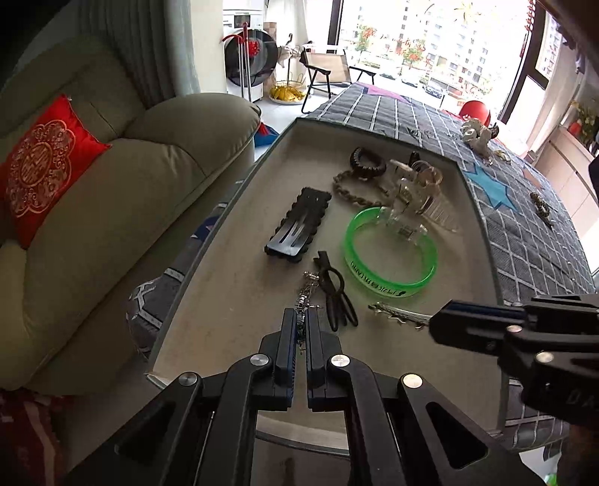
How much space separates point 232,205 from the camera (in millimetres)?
155

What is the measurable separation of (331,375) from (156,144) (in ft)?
1.854

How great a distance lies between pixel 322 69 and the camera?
3.618 feet

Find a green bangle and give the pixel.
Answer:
[389,279]

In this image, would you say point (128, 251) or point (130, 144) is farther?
point (130, 144)

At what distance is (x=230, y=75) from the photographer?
1.181 metres

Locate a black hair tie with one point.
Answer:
[337,295]

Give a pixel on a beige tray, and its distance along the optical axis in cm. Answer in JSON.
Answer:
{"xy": [240, 299], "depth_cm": 14.3}

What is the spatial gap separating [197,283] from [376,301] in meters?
0.116

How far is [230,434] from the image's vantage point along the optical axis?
45mm

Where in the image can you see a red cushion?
(41, 165)

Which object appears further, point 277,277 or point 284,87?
point 284,87

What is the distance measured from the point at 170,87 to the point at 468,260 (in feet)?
3.212

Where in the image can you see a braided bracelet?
(350, 197)

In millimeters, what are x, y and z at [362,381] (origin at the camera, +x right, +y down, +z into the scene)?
(20, 41, 66)

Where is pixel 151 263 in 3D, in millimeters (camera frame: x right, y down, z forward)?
(-316, 16, 411)

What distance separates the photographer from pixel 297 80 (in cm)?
164.7

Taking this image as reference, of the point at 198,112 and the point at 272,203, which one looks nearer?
the point at 272,203

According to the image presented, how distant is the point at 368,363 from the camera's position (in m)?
0.126

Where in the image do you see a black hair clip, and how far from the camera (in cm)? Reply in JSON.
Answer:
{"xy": [300, 228], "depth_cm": 17.4}

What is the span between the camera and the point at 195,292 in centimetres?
12.6

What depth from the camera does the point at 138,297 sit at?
17.7 centimetres

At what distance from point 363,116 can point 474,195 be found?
0.227 meters
